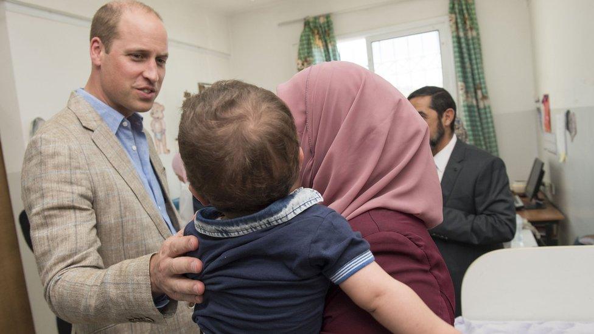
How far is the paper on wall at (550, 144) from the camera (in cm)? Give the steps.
Edge pixels: (551, 132), (553, 154)
True size ≈ 21.5 cm
Size in pixels = sqrt((553 - 551)^2 + (154 - 132)^2) = 22 px
Focal length ≈ 420 px
Depth = focal length * true size / size in pixels = 420 * 21.5 / 22 = 410.5 cm
